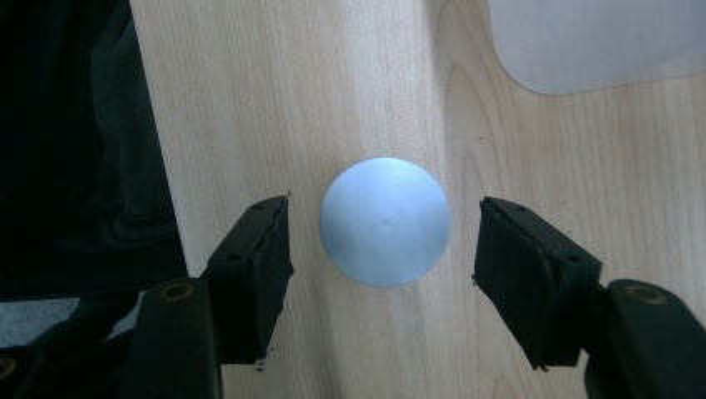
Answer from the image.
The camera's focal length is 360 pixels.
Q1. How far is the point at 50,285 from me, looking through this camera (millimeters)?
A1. 243 mm

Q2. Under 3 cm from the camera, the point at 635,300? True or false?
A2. false

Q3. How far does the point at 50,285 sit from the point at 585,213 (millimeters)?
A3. 325 mm

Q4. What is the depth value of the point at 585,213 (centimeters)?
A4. 16.8 cm

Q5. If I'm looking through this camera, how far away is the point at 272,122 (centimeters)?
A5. 15.8 cm

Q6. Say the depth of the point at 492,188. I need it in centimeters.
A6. 16.5 cm

